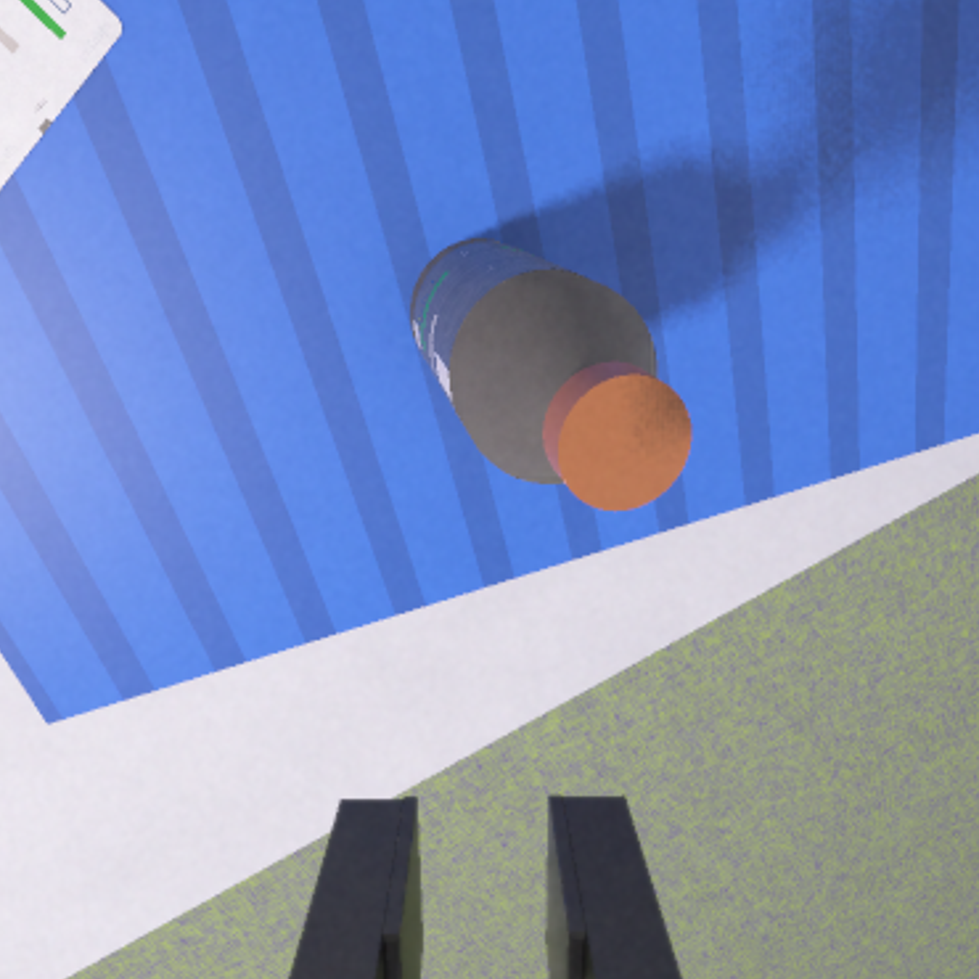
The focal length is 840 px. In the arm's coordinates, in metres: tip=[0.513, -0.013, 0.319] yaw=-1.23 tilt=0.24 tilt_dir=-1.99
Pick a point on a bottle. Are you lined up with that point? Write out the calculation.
Bottle: pixel (530, 355)
Going straight down, the gripper lands at: (355, 350)
Offset right in the picture ≈ 0.037 m
Offset up in the picture ≈ 0.025 m
Picture right, in the arm's axes = (cos(yaw), sin(yaw)) = (cos(-1.23), sin(-1.23)) = (0.334, -0.942)
Picture up, in the arm's axes = (-sin(yaw), cos(yaw)) = (0.942, 0.334)
Move = offset right · picture right + offset up · picture up = 0.037 · (0.334, -0.942) + 0.025 · (0.942, 0.334) = (0.036, -0.027) m
Goal = tip + move = (0.513, -0.013) + (0.036, -0.027) = (0.549, -0.040) m
Length of the move = √(0.036² + (-0.027)²) = 0.045 m
Lined up (within 0.02 m)? 0.045 ≥ 0.02, so no
